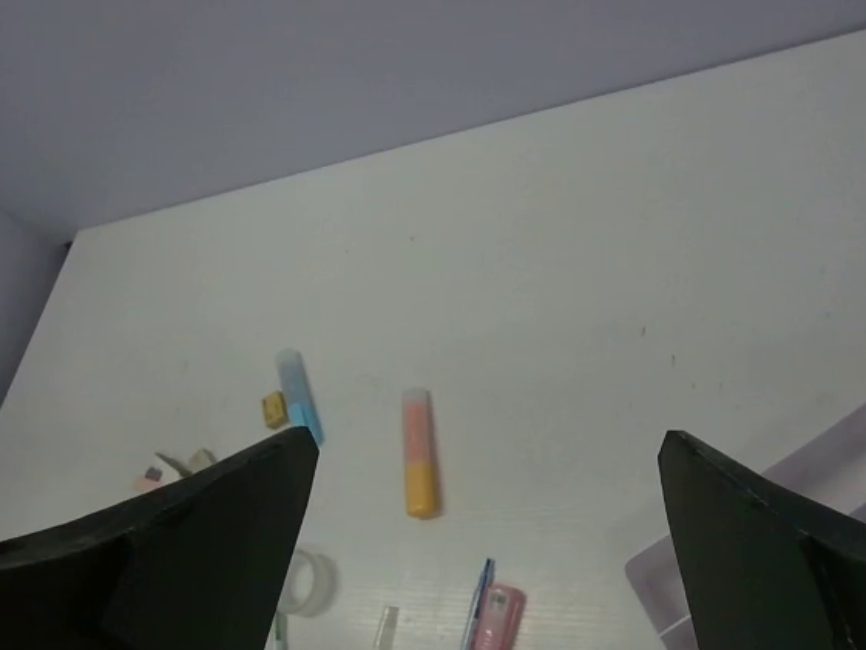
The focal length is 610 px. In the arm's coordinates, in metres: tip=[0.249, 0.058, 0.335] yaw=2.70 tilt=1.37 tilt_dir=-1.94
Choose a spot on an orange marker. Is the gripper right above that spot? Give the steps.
Orange marker: pixel (417, 409)
Where the gripper would land: (662, 597)
Error right in the image ~ -0.194 m
Error up in the image ~ 0.164 m
Image right, in the arm's axes = (cos(yaw), sin(yaw)) = (cos(2.70), sin(2.70)) = (-0.904, 0.427)
Image up, in the arm's axes = (-sin(yaw), cos(yaw)) = (-0.427, -0.904)
Move = error right * image right + error up * image up = -0.194 * (-0.904, 0.427) + 0.164 * (-0.427, -0.904) = (0.105, -0.231) m
New position = tip + move = (0.249, 0.058) + (0.105, -0.231) = (0.354, -0.173) m
Distance to move = sqrt(0.105**2 + (-0.231)**2) = 0.254 m
Lined up (within 0.02 m)? 0.254 >= 0.02, so no
